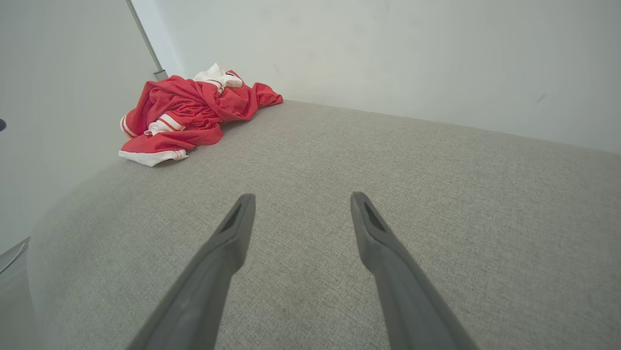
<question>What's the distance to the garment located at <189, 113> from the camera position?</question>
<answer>14.4 in.</answer>
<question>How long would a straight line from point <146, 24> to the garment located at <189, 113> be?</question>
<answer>30.4 in.</answer>
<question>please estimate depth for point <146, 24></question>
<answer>32.2 in.</answer>
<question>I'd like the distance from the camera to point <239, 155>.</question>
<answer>12.4 in.</answer>
